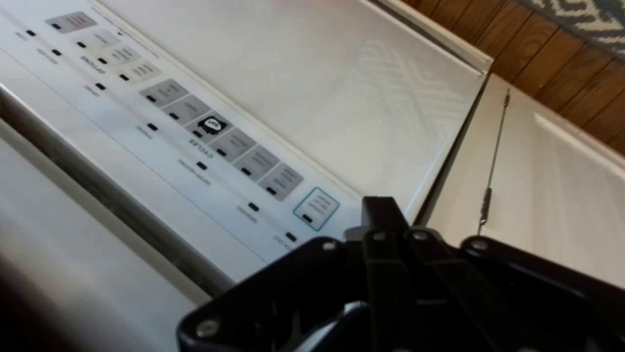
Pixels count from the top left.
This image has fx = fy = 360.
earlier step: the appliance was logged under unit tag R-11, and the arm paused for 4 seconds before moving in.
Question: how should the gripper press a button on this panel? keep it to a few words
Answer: gently, with one fingertip

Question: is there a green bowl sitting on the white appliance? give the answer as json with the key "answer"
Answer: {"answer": "no"}

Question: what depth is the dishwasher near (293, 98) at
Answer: 282mm

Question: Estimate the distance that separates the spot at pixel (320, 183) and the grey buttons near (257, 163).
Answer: 39mm

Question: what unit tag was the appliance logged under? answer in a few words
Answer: unit tag R-11

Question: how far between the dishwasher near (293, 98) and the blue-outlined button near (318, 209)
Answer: 116mm

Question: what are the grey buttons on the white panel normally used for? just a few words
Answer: choosing cycles and options

